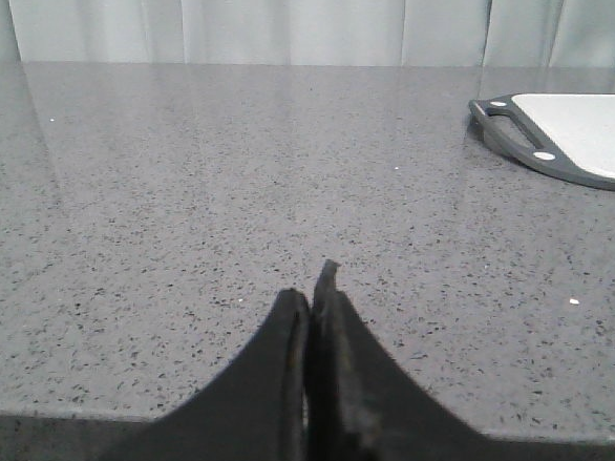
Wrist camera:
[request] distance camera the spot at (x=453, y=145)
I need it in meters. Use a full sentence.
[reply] The distance between the lens and the spot at (x=453, y=145) is 0.436 m.
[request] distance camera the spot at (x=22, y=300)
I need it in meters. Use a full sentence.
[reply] The distance between the lens and the spot at (x=22, y=300) is 0.252 m.
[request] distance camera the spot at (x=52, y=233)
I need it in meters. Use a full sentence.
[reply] The distance between the lens and the spot at (x=52, y=233) is 0.310 m.
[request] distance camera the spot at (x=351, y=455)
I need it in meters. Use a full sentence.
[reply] The distance between the lens and the spot at (x=351, y=455) is 0.070 m.
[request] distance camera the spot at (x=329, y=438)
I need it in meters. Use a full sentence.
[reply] The distance between the lens and the spot at (x=329, y=438) is 0.082 m.
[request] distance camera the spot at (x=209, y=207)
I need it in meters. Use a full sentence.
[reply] The distance between the lens and the spot at (x=209, y=207) is 0.338 m.
